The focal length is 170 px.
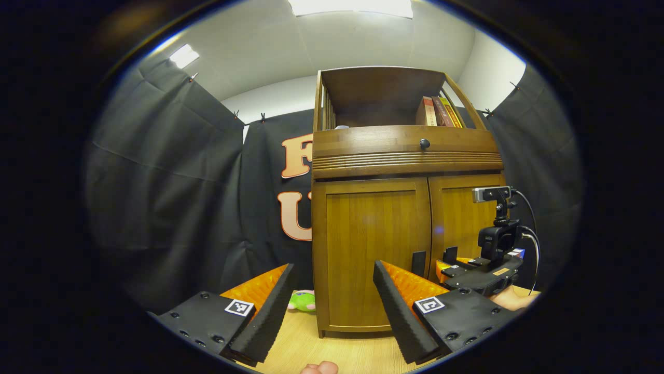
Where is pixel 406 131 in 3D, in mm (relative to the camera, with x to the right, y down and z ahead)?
(199, -173, 380)

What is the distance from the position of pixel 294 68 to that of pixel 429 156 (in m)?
2.282

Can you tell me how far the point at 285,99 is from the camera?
167.9 cm

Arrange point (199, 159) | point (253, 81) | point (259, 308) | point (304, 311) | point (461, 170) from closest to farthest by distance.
1. point (259, 308)
2. point (461, 170)
3. point (304, 311)
4. point (199, 159)
5. point (253, 81)

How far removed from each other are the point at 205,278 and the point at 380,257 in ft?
2.815

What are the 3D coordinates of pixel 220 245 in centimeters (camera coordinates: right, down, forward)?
(-60.5, 35.0, 71.5)

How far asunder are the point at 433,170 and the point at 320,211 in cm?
29.3

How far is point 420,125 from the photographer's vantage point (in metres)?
0.375

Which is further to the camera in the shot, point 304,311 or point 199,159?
point 199,159

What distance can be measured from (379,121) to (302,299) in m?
1.029

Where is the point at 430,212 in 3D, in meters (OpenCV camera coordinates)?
(0.232, 0.060, 0.335)

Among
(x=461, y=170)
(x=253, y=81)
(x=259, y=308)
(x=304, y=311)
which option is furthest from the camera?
(x=253, y=81)

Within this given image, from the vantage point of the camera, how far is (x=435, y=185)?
1.116ft

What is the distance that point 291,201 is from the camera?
898 mm

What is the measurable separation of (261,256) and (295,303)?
1.546 ft

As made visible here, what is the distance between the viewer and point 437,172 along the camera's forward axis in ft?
1.122

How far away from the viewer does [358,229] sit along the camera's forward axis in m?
0.357

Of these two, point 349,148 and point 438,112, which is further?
point 438,112

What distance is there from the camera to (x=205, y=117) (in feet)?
2.236

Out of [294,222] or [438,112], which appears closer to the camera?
[438,112]

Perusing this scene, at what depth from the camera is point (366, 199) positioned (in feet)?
1.204

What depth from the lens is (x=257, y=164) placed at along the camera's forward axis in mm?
1008

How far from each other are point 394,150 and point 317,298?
1.521 feet
